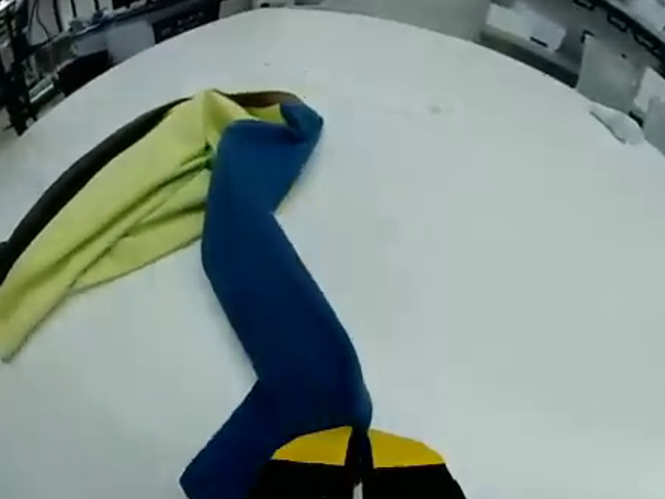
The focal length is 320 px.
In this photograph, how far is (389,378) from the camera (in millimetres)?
160

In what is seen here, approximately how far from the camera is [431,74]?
440 millimetres

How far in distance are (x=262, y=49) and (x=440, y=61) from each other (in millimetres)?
325

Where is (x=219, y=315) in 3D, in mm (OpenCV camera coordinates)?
(-67, 38, 178)

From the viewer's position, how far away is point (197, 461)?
0.124 metres

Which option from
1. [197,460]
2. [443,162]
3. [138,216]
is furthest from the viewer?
[443,162]

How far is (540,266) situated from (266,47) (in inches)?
21.69

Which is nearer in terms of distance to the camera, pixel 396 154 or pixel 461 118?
pixel 396 154

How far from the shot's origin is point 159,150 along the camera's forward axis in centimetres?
24.2

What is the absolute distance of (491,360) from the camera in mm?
166

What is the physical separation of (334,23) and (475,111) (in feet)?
1.634

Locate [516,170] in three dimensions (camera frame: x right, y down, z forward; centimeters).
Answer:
(19.1, -8.9, 29.1)

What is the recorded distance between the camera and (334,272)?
200 millimetres

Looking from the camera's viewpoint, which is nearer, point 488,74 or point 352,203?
point 352,203

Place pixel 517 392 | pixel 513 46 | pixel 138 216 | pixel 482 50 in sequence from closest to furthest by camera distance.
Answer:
pixel 517 392, pixel 138 216, pixel 482 50, pixel 513 46

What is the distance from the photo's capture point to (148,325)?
0.171 meters

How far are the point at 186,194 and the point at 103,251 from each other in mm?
78

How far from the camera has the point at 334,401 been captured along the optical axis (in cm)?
12.2

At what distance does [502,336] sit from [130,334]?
0.235 metres

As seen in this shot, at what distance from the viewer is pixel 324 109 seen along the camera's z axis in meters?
0.331

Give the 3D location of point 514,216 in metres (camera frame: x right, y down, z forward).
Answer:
(0.157, -0.032, 0.245)

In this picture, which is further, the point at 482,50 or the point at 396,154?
the point at 482,50

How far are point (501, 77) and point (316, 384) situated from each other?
0.644 m
